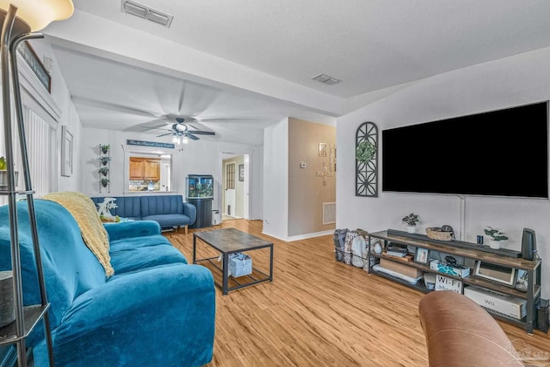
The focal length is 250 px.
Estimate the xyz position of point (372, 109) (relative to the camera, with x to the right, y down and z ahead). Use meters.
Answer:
(1.40, -1.06, 3.59)

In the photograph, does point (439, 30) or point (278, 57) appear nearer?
point (439, 30)

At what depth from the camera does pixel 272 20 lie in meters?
2.00

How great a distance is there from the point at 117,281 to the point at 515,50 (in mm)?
3682

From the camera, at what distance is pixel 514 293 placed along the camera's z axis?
2040 mm

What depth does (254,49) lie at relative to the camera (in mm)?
2452

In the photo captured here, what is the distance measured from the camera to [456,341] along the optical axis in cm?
67

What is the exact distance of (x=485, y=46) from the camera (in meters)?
2.29

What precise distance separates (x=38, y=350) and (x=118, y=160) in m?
5.53

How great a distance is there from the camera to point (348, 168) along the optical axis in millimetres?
4001

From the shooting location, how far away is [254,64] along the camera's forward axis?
2812 mm

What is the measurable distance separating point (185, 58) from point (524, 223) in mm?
3570

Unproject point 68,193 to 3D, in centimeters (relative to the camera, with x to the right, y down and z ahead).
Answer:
(-184, 8, 224)

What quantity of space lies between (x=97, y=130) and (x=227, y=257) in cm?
487

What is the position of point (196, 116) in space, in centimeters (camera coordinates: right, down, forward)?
(-142, -121, 454)

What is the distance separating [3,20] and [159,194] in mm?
5581

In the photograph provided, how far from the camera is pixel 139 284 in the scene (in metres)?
1.32

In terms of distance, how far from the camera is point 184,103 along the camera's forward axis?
150 inches

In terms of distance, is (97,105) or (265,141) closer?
(97,105)

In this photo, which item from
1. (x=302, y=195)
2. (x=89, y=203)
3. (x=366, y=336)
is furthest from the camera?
(x=302, y=195)

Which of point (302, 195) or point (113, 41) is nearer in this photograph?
point (113, 41)

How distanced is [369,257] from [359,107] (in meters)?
2.15

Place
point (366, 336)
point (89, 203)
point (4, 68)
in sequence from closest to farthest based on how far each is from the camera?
point (4, 68) → point (366, 336) → point (89, 203)
